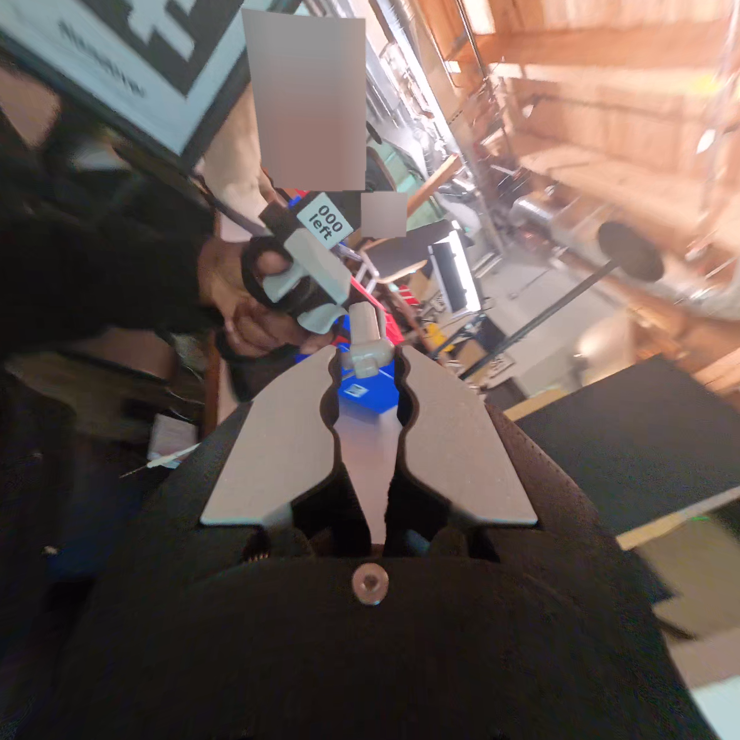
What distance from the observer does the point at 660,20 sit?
2284mm

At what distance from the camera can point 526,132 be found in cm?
451.6

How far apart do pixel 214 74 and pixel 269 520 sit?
57.7 centimetres

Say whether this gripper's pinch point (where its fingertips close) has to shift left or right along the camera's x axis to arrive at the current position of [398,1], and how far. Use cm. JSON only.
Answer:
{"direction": "right", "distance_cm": 30.8}

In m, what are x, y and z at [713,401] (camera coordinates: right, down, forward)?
(0.712, 0.066, 0.643)

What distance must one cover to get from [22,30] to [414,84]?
634.4 centimetres

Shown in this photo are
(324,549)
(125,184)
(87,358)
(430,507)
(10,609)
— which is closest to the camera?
(430,507)

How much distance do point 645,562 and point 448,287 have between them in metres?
2.27

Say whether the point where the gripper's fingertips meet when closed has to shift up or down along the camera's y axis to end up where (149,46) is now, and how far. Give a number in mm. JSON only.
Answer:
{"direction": "up", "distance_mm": 372}

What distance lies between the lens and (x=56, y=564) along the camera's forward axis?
0.27 meters

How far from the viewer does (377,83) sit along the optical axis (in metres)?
4.87

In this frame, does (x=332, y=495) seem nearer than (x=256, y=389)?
Yes

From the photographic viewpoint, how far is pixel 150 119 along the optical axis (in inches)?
16.18

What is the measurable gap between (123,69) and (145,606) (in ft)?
1.86

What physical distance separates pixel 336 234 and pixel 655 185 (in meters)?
4.38

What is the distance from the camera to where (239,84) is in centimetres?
43.1

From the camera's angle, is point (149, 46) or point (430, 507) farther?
point (149, 46)

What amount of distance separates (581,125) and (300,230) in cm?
507.2

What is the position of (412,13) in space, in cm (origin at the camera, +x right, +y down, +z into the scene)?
(47.6, -395.2, 344.0)

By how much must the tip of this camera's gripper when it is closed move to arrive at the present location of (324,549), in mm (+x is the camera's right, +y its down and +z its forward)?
(-46, 189, 168)

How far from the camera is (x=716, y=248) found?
3.02 metres

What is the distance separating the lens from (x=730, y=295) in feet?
7.83

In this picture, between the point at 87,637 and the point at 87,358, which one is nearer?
the point at 87,637

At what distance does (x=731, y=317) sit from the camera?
8.281 ft

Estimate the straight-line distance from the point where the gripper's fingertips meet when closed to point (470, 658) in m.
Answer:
0.11

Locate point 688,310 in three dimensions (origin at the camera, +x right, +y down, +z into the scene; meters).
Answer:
(3.787, -0.704, 3.696)

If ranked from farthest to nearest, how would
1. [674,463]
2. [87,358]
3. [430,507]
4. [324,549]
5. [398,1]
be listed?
[398,1]
[674,463]
[87,358]
[324,549]
[430,507]
